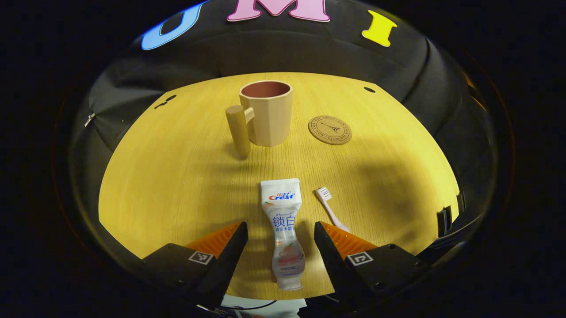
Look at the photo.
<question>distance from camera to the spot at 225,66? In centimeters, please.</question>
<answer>40.5 centimeters.</answer>
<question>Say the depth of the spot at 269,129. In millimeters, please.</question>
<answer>202 millimeters.</answer>
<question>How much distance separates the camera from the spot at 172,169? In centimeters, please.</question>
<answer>20.1 centimeters.</answer>
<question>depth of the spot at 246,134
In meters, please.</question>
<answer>0.173 meters.</answer>
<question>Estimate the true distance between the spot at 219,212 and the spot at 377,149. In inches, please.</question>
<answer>12.0 inches.</answer>
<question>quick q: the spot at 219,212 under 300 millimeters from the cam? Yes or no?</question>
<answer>Yes.</answer>
